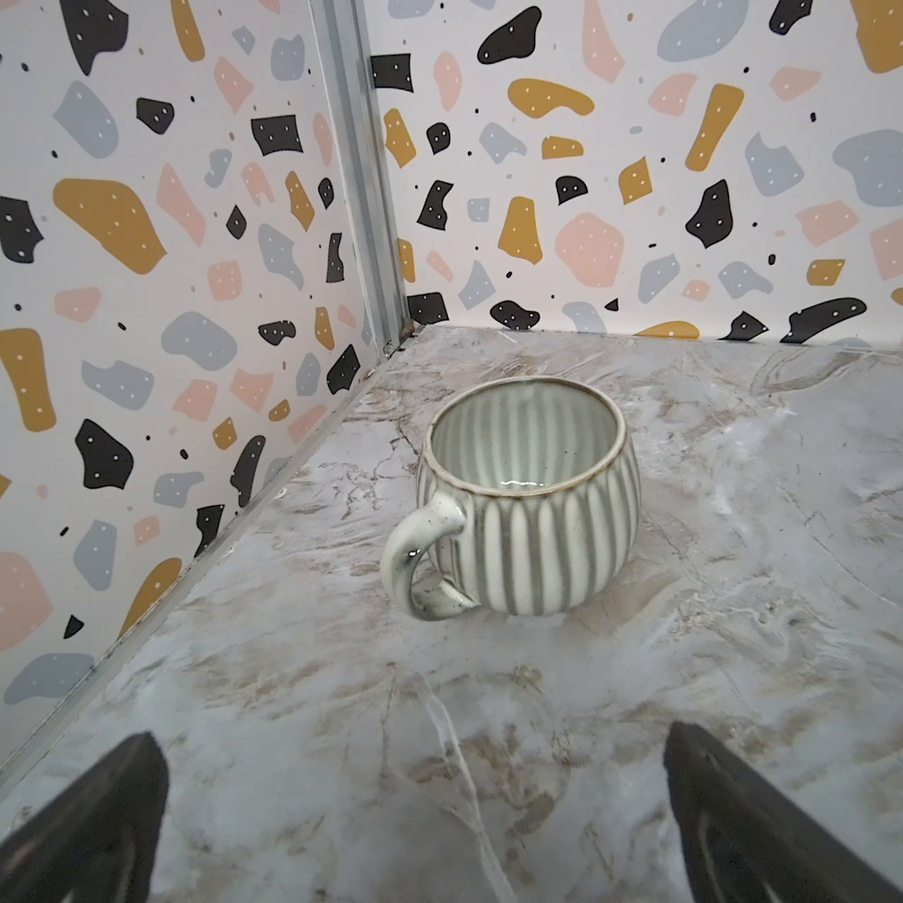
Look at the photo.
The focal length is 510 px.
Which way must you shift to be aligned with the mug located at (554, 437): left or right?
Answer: Right
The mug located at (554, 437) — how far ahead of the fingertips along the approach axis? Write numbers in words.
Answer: Seventeen centimetres
